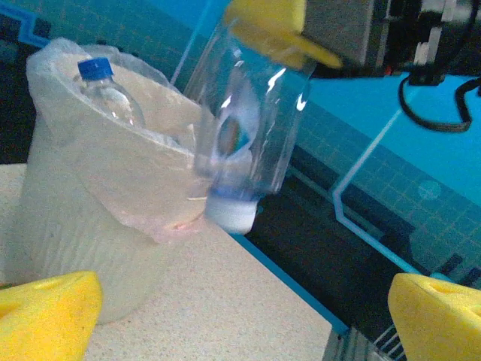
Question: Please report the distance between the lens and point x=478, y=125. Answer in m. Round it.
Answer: Approx. 0.59 m

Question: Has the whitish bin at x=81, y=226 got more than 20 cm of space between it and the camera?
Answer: Yep

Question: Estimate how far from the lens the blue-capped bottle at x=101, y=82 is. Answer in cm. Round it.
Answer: Approx. 30 cm

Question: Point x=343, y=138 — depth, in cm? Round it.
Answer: Approx. 71 cm

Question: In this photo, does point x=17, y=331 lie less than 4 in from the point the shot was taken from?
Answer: Yep

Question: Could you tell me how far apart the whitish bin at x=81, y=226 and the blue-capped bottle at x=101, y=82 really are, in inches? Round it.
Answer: Approx. 6 in

